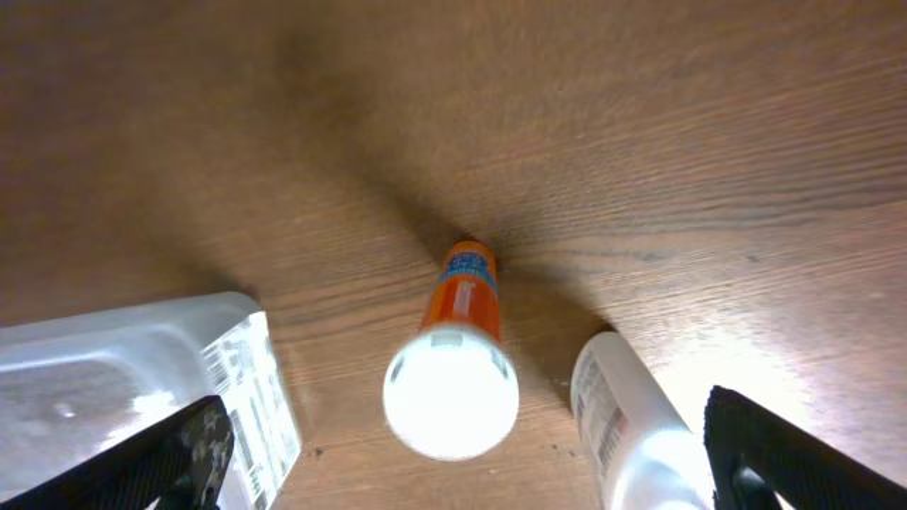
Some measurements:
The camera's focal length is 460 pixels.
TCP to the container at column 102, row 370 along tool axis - 152mm.
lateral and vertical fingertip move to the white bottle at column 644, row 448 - Right by 69mm, down by 59mm.
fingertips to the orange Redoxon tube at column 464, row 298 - 68mm.
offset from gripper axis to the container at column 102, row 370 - Left by 215mm, down by 111mm.
